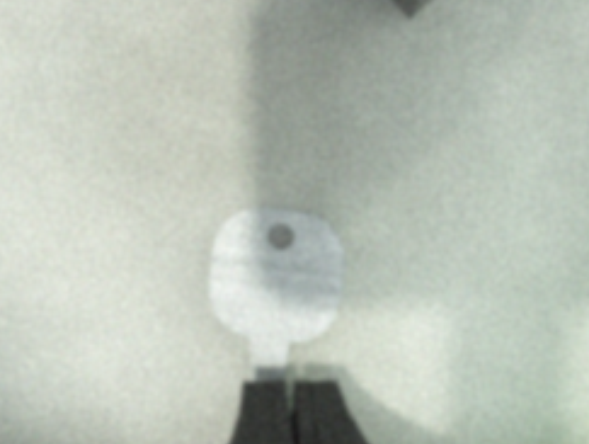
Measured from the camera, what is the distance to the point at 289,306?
12.5 centimetres

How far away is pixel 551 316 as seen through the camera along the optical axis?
4.94 inches

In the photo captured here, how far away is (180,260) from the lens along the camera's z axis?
12.9 cm

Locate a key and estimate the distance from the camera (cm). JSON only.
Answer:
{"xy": [277, 282], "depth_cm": 12.5}

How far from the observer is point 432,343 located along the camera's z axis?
0.417ft

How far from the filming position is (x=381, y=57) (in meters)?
0.124

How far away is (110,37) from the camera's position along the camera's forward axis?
4.98 inches

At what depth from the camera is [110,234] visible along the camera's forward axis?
0.129 metres
